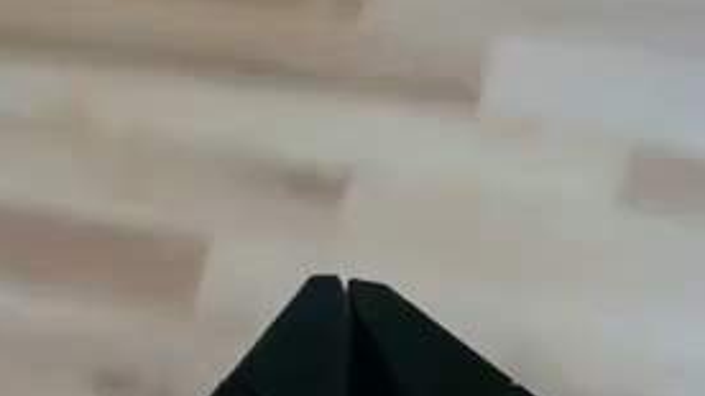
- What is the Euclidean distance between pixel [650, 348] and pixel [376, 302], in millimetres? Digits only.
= 307
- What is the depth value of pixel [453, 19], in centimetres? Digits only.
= 43.5
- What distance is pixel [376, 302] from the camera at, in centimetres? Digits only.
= 9.6
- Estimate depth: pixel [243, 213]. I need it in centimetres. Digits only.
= 42.6
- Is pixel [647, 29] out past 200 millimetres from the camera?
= Yes.
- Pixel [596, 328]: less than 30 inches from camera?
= Yes.
